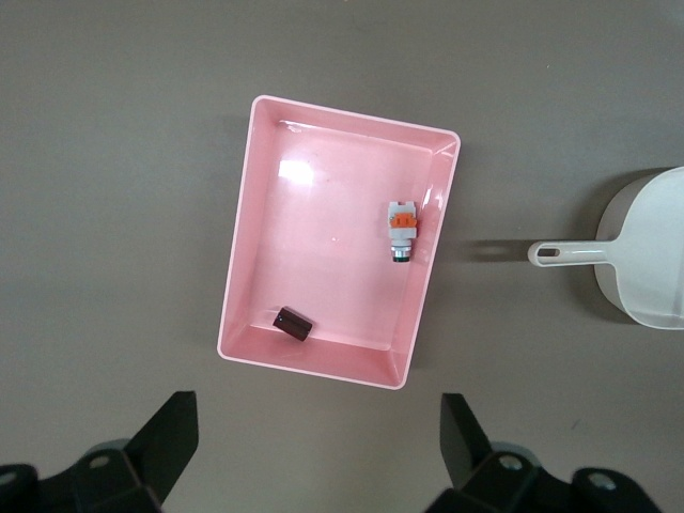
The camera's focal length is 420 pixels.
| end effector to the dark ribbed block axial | 16.9 inches |
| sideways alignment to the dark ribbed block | left 2.6 inches |
